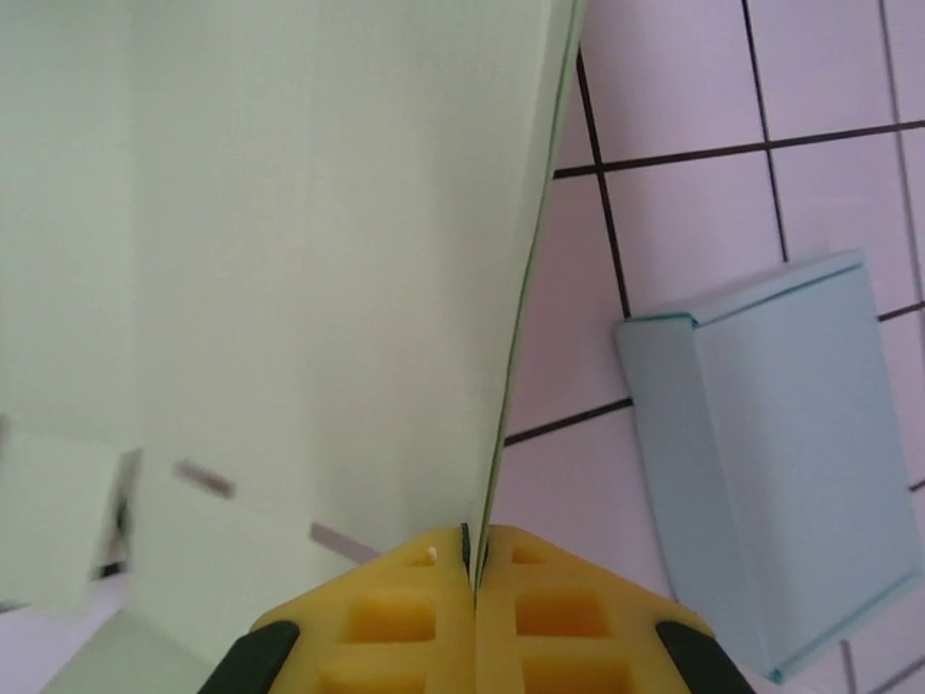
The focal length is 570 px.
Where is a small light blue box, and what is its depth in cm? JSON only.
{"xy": [769, 427], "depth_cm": 22.0}
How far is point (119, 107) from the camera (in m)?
0.158
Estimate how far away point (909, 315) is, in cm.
31.7
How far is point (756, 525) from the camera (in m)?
0.218
